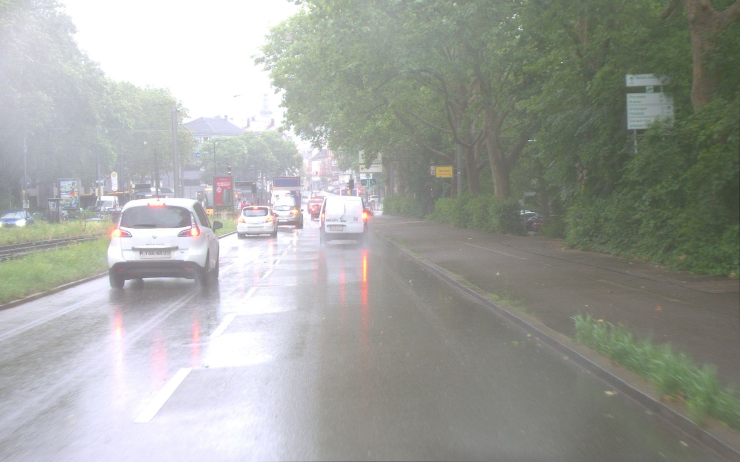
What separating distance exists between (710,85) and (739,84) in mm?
863

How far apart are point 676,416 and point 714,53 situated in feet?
54.9

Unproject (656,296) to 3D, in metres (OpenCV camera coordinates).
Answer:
(4.05, 0.98, 18.49)

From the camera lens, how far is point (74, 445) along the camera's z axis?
8.34 meters

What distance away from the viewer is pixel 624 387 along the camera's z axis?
1069cm

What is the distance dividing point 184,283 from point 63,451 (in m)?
15.2

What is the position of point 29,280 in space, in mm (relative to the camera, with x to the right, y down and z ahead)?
(-5557, 887, 21738)

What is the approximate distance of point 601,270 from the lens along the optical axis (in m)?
24.8

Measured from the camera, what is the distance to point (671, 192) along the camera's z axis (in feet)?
86.8

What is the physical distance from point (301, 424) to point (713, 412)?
2751 mm

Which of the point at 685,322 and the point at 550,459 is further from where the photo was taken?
the point at 685,322

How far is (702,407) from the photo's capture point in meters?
8.61

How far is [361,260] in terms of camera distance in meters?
47.2

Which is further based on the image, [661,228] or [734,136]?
[661,228]

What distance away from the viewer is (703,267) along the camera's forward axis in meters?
23.6

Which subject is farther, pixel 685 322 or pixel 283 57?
pixel 283 57

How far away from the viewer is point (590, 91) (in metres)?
32.7

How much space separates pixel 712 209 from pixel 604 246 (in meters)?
9.92

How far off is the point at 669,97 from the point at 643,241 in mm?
3330

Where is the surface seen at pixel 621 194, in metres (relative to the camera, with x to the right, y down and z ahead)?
(6.44, -0.80, 33.46)

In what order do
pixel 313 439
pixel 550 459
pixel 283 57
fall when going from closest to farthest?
1. pixel 550 459
2. pixel 313 439
3. pixel 283 57

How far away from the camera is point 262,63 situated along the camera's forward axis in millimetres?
74558

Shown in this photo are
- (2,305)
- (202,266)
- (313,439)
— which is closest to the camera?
(313,439)
